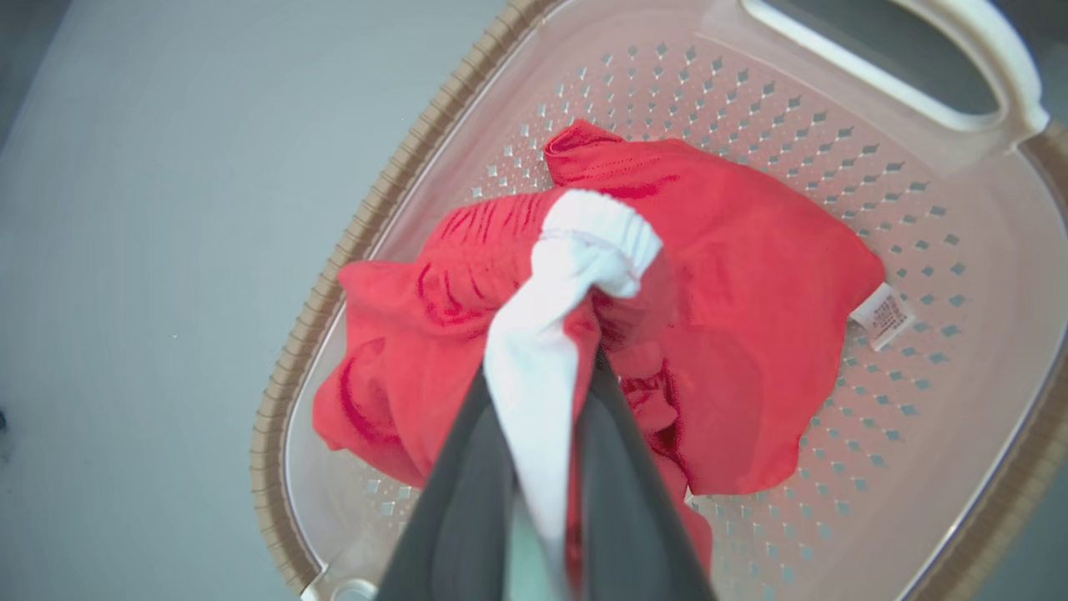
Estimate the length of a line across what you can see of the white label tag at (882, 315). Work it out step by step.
Actual size: about 2.5 cm
Edges: (864, 331), (900, 300)
Size in the image = sqrt((900 - 864)^2 + (331 - 300)^2) = 48 px
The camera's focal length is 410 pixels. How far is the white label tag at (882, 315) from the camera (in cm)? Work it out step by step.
Depth = focal length * actual size / size in the image = 410 * 2.5 / 48 = 21.4 cm
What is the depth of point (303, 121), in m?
0.357
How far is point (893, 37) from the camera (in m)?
0.139
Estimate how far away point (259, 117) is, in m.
0.366
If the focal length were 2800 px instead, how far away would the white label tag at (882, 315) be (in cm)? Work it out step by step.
Depth = focal length * actual size / size in the image = 2800 * 2.5 / 48 = 145.8 cm
